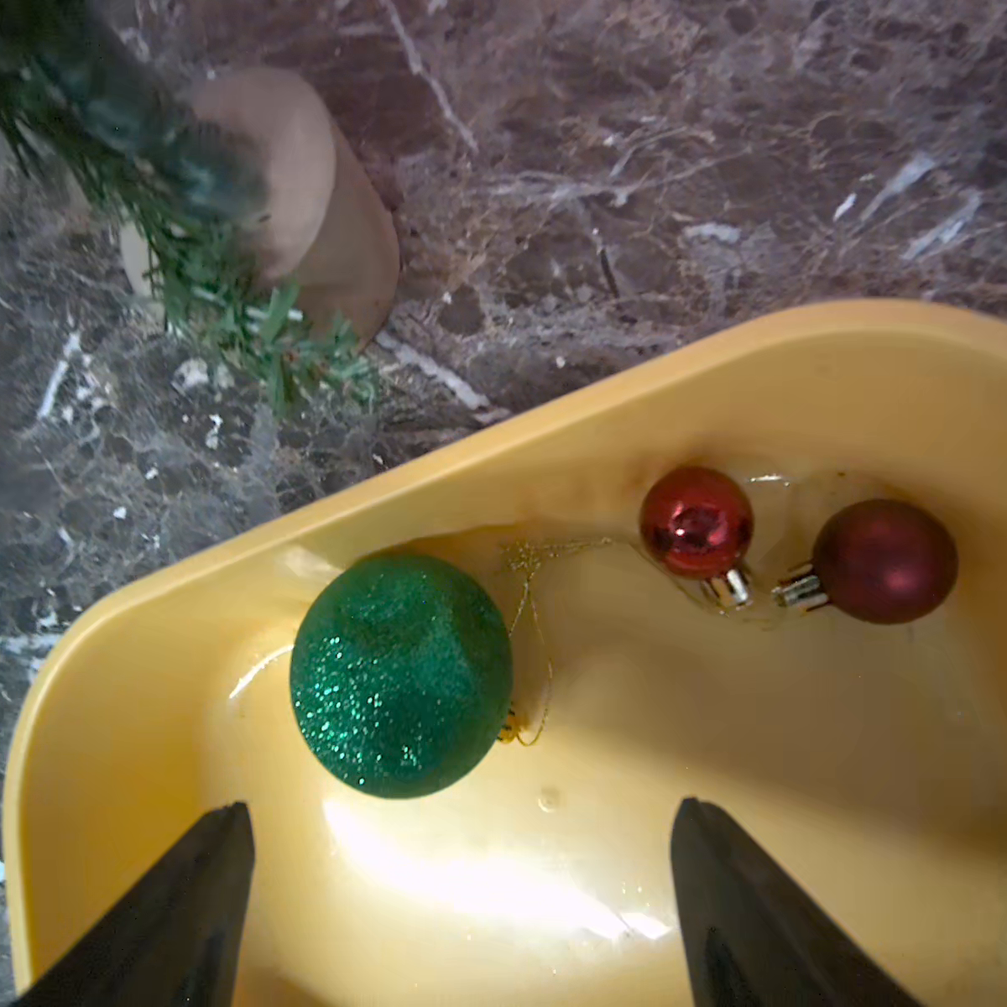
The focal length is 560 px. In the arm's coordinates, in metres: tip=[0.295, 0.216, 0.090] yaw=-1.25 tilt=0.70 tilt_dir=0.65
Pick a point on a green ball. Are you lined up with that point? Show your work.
Green ball: pixel (402, 648)
Where the gripper would land if it went straight down: (522, 755)
Gap right in the picture ≈ -0.019 m
Gap up in the picture ≈ 0.028 m
Picture right, in the arm's axes = (cos(yaw), sin(yaw)) = (cos(-1.25), sin(-1.25)) = (0.315, -0.949)
Picture up, in the arm's axes = (-sin(yaw), cos(yaw)) = (0.949, 0.315)
Move = gap right × picture right + gap up × picture up = -0.019 × (0.315, -0.949) + 0.028 × (0.949, 0.315) = (0.021, 0.027) m
Target = tip + move = (0.295, 0.216) + (0.021, 0.027) = (0.316, 0.243) m
Length of the move = √(0.021² + 0.027²) = 0.034 m
Lined up (within 0.02 m)? 0.034 ≥ 0.02, so no
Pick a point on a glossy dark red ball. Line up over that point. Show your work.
Glossy dark red ball: pixel (698, 508)
Where the gripper would land if it went straight down: (522, 755)
Gap right in the picture ≈ 0.050 m
Gap up in the picture ≈ 0.061 m
Picture right, in the arm's axes = (cos(yaw), sin(yaw)) = (cos(-1.25), sin(-1.25)) = (0.315, -0.949)
Picture up, in the arm's axes = (-sin(yaw), cos(yaw)) = (0.949, 0.315)
Move = gap right × picture right + gap up × picture up = 0.050 × (0.315, -0.949) + 0.061 × (0.949, 0.315) = (0.074, -0.028) m
Target = tip + move = (0.295, 0.216) + (0.074, -0.028) = (0.369, 0.188) m
Length of the move = √(0.074² + (-0.028)²) = 0.079 m
Already lined up (within 0.02 m)? 0.079 ≥ 0.02, so no
